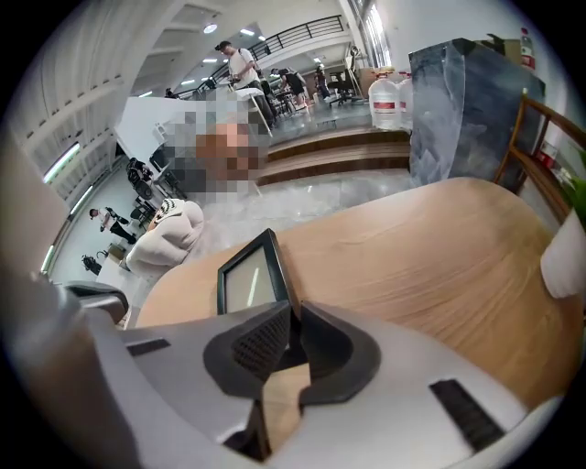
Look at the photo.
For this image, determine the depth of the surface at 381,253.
Its depth is about 0.16 metres.
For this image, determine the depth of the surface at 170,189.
Its depth is about 2.60 metres.
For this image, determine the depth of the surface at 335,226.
Its depth is about 0.21 metres.
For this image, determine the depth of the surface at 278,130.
Its depth is about 1.80 metres.
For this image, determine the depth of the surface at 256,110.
Its depth is about 1.69 metres.
